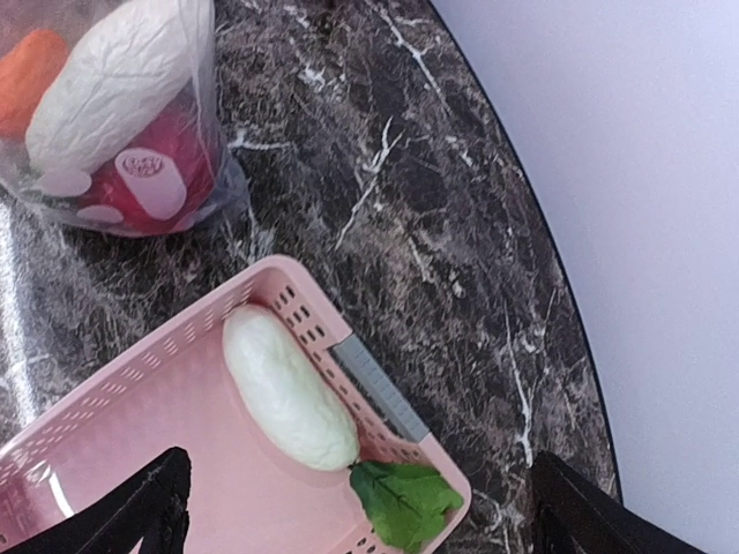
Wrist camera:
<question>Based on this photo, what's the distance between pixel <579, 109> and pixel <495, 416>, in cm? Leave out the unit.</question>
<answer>36.5</answer>
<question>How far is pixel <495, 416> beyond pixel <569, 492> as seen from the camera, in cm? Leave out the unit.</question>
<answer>28.1</answer>
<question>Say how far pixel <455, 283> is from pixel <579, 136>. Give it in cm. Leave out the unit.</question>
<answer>25.1</answer>
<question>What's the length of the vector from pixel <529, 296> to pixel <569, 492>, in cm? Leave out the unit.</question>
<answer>36.7</answer>
